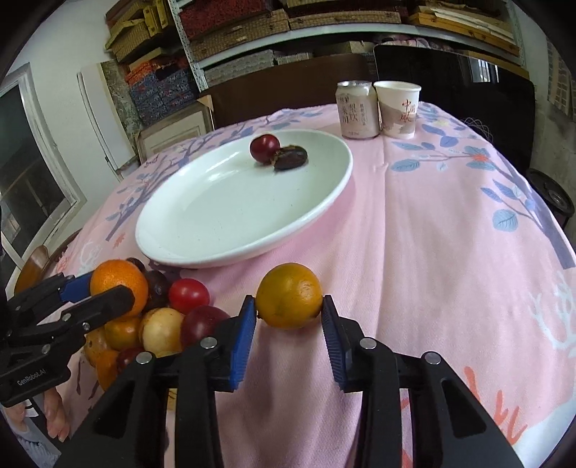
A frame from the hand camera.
Suppose the plate located at (x=215, y=215) doesn't move. Would the small yellow-orange citrus fruit located at (x=288, y=295) have to travel farther from the camera or closer to the camera to reach it?
[A] closer [B] farther
[B]
Is the measured width of the small yellow-orange citrus fruit located at (x=288, y=295) below 1.7 centimetres?
[A] Yes [B] No
[B]
Tell me whether the plate located at (x=215, y=215) needs to go down or up in the image to reach the small yellow-orange citrus fruit located at (x=288, y=295).
[A] down [B] up
[A]
